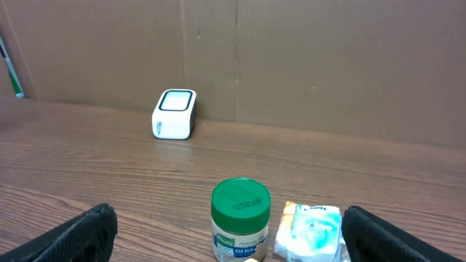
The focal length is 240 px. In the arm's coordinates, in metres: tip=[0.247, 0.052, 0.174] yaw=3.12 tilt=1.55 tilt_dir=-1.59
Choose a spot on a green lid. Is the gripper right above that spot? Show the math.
Green lid: at (242, 200)
Where the gripper would land: below the image
Error right in the image ~ 0.012 m
Error up in the image ~ 0.125 m
Image right, in the arm's axes = (cos(yaw), sin(yaw)) = (cos(3.12), sin(3.12)) = (-1.000, 0.022)
Image up, in the arm's axes = (-sin(yaw), cos(yaw)) = (-0.022, -1.000)
Move = error right * image right + error up * image up = 0.012 * (-1.000, 0.022) + 0.125 * (-0.022, -1.000) = (-0.015, -0.125) m
Goal = tip + move = (0.247, 0.052) + (-0.015, -0.125) = (0.232, -0.073) m
Length of the move = sqrt((-0.015)**2 + (-0.125)**2) = 0.126 m
Lined up (within 0.02 m)? 0.126 >= 0.02, so no
